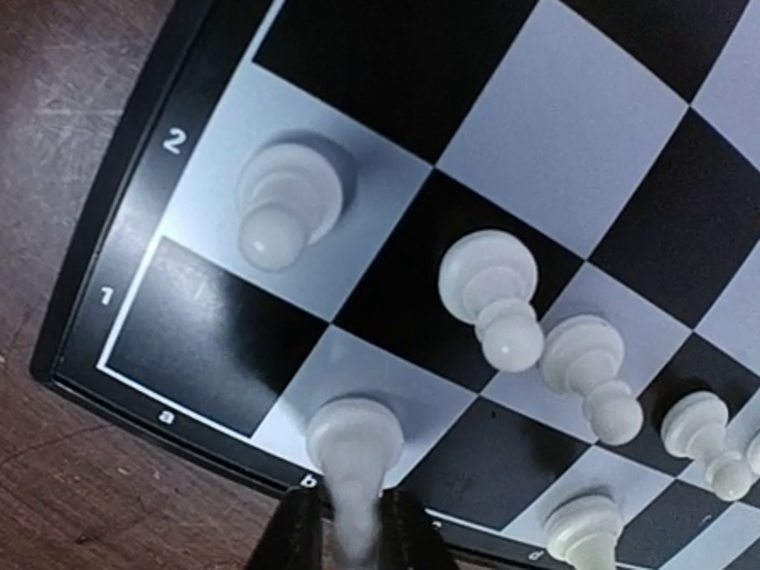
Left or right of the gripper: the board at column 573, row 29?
My answer: right.

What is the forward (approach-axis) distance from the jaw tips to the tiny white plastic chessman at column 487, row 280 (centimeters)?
Approximately 0.9 cm.

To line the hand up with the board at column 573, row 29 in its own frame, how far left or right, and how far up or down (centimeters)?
The in-plane displacement from the gripper axis to the board at column 573, row 29 amounts to 3.3 cm to the right and 8.0 cm up.

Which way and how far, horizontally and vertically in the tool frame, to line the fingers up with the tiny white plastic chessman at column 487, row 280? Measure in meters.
It's 0.020 m to the right and 0.044 m up in the gripper's frame.

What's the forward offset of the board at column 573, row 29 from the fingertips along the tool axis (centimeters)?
Something like 2.0 cm.

